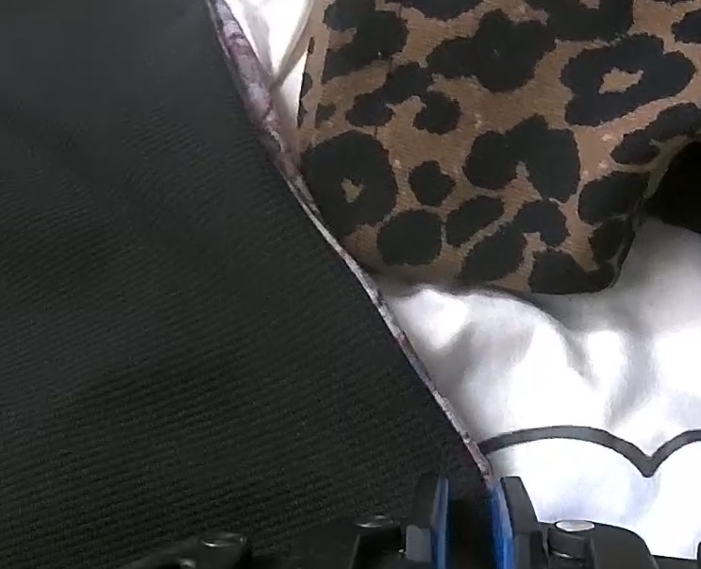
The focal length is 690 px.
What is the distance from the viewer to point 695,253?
0.203m

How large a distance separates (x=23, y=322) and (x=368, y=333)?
0.096 meters

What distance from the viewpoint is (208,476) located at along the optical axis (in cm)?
15.2

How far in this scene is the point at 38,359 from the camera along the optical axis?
0.559 feet

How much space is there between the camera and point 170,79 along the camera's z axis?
23.8cm

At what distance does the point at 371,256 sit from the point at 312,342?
0.160 ft

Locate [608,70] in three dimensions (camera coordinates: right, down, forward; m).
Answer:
(0.068, -0.059, 0.175)

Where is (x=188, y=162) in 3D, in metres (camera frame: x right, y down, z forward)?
(-0.053, -0.039, 0.219)

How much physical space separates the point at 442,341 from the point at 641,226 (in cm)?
7.6

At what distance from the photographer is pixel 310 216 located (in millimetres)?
202

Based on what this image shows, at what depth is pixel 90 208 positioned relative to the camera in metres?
0.220

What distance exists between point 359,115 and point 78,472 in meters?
0.122

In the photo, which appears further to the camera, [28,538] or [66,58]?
[66,58]

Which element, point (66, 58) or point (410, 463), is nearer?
point (410, 463)

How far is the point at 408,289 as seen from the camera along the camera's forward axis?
0.673 ft

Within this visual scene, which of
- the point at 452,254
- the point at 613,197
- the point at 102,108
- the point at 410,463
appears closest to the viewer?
the point at 410,463

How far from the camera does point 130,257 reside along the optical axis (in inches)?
7.17

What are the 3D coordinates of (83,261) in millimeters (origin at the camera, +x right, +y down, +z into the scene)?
(-74, -7, 184)

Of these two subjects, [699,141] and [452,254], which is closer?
[699,141]

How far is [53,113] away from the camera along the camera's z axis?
0.243 metres

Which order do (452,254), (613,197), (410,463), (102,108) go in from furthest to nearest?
(102,108)
(452,254)
(613,197)
(410,463)

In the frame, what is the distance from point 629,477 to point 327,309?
0.092 metres

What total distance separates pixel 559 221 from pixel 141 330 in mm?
115
